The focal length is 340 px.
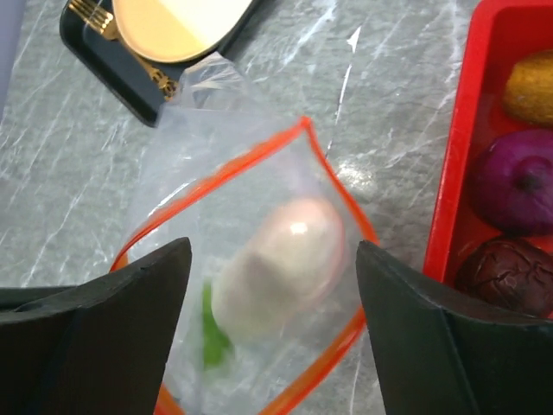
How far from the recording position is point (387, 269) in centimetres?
10.6

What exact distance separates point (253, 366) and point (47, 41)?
52.0 centimetres

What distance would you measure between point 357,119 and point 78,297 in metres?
0.290

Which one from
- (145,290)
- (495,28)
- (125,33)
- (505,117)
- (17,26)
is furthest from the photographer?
(17,26)

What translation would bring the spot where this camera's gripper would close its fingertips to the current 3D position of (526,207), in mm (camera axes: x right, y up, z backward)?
(169, 18, -76)

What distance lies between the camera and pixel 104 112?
0.436 metres

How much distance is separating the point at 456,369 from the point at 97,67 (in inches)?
19.61

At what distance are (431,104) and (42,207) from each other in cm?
50.5

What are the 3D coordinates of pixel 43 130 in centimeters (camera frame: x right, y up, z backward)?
(-33.8, 10.6, -47.4)

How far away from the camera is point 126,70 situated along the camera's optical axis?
424 millimetres

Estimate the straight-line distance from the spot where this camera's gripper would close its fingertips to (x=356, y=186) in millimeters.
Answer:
192

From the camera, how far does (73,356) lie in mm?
69

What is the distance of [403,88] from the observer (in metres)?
0.312

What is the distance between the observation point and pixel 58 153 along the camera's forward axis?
1.518 ft

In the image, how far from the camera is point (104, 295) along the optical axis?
8.5cm

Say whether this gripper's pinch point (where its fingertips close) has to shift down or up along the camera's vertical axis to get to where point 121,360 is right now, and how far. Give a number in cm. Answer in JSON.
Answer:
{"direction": "down", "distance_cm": 2.2}

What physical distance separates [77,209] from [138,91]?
176mm

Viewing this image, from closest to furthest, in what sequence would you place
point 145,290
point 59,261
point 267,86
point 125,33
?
1. point 145,290
2. point 267,86
3. point 125,33
4. point 59,261

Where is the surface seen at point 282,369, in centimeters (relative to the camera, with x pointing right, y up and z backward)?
(-0.1, -16.4, -33.9)

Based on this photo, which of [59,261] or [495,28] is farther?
[59,261]

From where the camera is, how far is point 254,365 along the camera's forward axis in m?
0.349

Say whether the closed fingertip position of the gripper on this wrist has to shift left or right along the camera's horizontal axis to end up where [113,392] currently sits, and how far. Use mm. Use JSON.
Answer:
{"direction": "left", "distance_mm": 37}

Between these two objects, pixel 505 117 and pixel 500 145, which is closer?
pixel 500 145

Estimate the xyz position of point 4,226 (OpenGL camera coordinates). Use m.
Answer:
(-0.410, -0.031, -0.494)

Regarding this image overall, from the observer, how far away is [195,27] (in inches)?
15.02

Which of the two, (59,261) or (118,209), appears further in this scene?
(59,261)

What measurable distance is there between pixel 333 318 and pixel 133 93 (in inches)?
13.75
